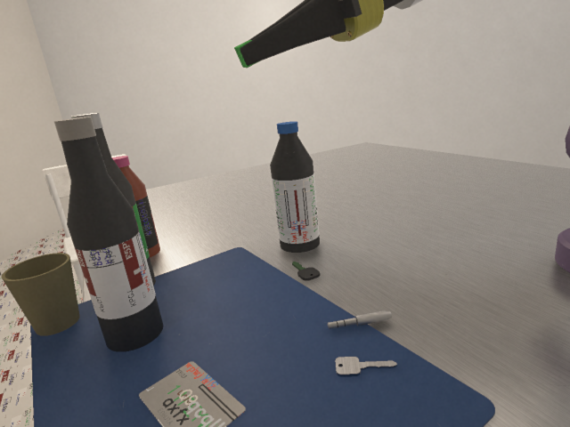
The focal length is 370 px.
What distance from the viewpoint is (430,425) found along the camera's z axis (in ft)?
0.875

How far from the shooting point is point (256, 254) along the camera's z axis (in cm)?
57.1

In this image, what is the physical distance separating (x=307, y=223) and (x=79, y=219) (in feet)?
1.000

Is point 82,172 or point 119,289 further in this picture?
point 119,289

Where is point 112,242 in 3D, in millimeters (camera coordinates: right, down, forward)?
(-160, 27, 348)

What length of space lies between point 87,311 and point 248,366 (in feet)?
0.804

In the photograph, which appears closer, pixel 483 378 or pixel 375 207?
pixel 483 378

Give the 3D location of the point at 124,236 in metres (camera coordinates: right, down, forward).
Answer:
(-0.153, 0.022, 0.355)

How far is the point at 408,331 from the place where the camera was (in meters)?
0.367

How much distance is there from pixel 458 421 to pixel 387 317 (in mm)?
122

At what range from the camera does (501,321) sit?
36.6cm

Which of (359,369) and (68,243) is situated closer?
(359,369)

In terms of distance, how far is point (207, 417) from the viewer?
29.4cm

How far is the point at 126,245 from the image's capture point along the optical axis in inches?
14.12

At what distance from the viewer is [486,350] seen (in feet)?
1.087

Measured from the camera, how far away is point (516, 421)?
0.869 feet

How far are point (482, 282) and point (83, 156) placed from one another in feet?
1.444
